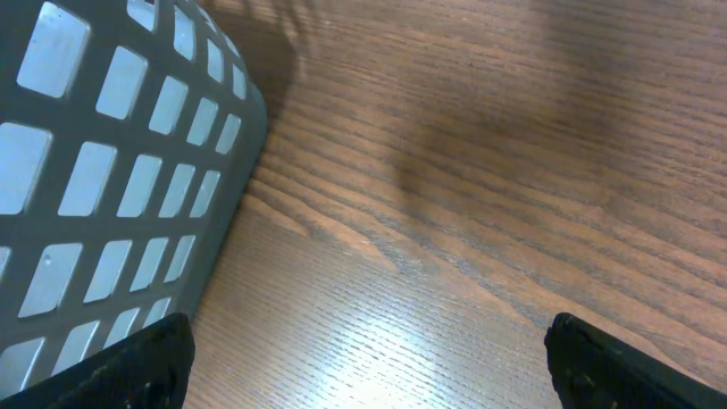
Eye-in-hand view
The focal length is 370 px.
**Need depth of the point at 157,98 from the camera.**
13.2 centimetres.

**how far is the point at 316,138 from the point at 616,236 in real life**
17.6 centimetres.

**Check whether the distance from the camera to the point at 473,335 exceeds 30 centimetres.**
Nope.

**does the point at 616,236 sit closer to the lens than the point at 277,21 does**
Yep.

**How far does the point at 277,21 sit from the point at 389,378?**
23.6 centimetres.

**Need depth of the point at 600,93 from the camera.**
19.6 centimetres.

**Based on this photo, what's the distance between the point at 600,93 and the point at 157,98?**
21.2 centimetres.

